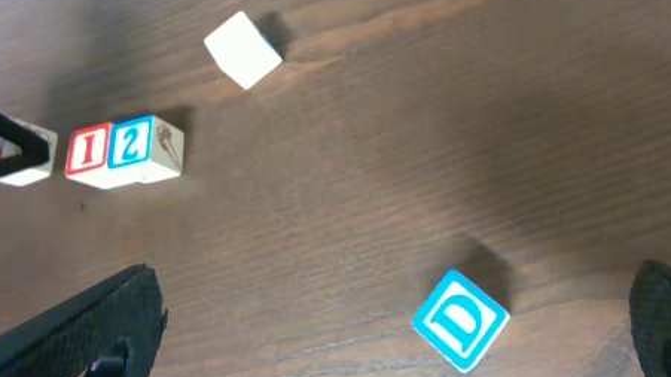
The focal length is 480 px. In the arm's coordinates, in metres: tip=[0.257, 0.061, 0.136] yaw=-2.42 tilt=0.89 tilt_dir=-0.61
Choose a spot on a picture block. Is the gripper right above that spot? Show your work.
Picture block: pixel (146, 148)
Where the gripper would land: (470, 322)
Offset right in the image ≈ -0.178 m
Offset up in the image ≈ 0.093 m
Image right, in the arm's axes = (cos(yaw), sin(yaw)) = (cos(-2.42), sin(-2.42)) = (-0.751, -0.661)
Image up, in the arm's axes = (-sin(yaw), cos(yaw)) = (0.661, -0.751)
Move = offset right × image right + offset up × image up = -0.178 × (-0.751, -0.661) + 0.093 × (0.661, -0.751) = (0.195, 0.048) m
Goal = tip + move = (0.257, 0.061) + (0.195, 0.048) = (0.452, 0.109) m
Distance to move = √(0.195² + 0.048²) = 0.201 m
Lined up (within 0.02 m)? 0.201 ≥ 0.02, so no
